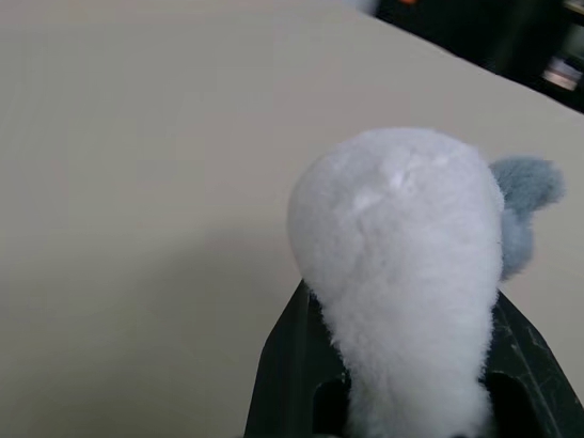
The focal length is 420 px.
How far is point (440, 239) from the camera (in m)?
0.06
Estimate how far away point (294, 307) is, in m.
0.07
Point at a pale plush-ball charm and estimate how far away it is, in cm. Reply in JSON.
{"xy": [401, 234], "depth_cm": 6.3}
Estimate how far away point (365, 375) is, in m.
0.06
